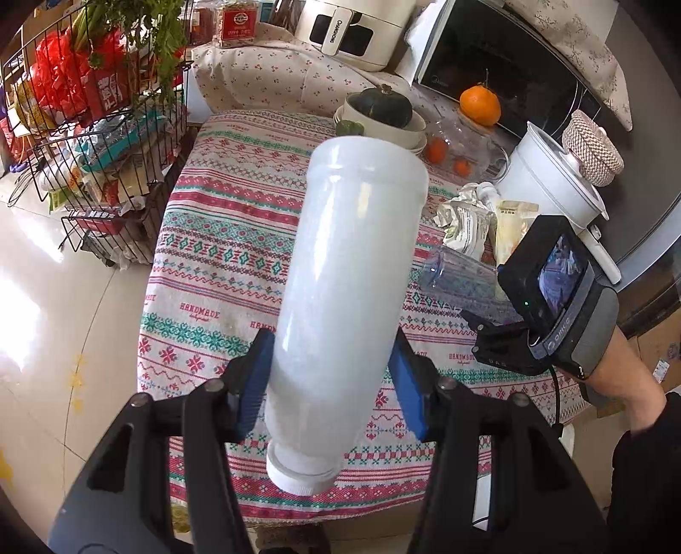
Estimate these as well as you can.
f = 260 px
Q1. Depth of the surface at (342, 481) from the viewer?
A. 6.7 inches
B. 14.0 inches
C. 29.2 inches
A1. A. 6.7 inches

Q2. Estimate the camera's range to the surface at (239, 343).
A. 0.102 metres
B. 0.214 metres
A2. B. 0.214 metres

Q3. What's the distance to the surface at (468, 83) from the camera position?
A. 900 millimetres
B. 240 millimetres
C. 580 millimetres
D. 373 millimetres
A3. D. 373 millimetres

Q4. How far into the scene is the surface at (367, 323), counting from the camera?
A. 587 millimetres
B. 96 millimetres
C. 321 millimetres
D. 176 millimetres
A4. B. 96 millimetres

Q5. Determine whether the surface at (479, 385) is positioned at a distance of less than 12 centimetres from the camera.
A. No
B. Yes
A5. A. No

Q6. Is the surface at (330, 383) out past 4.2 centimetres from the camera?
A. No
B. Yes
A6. B. Yes

